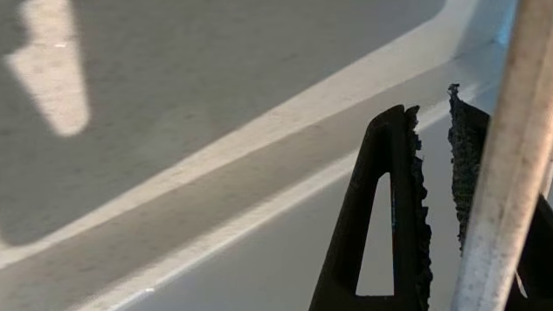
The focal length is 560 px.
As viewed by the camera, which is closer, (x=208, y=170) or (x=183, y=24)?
(x=183, y=24)

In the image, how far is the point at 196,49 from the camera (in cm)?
30.1

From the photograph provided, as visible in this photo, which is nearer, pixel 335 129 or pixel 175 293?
pixel 175 293

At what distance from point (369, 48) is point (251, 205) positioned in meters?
0.151

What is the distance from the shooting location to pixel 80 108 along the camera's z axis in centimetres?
27.3

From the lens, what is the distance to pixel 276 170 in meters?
0.401

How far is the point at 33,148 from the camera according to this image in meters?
0.271

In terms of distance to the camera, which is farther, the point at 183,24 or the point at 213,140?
the point at 213,140

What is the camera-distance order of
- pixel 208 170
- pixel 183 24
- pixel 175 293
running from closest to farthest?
pixel 183 24 → pixel 175 293 → pixel 208 170

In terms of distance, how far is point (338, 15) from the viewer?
0.369 metres

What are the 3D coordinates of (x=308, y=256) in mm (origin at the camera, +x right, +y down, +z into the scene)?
(21, 66, 371)

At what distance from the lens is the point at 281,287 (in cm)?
34.9

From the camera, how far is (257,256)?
364 mm

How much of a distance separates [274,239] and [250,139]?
7.0cm

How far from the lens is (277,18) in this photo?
33.0cm

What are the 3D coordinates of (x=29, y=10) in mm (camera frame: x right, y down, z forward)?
(-91, -54, 226)

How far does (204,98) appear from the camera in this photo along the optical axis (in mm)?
330

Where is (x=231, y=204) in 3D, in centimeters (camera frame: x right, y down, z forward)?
(-2.8, 3.2, 37.2)

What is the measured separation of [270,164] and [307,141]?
0.043 metres

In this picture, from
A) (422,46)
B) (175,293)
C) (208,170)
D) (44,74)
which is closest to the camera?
(44,74)

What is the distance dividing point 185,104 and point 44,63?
8.8 centimetres

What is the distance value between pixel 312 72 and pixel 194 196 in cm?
11.5

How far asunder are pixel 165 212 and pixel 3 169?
10.4 centimetres
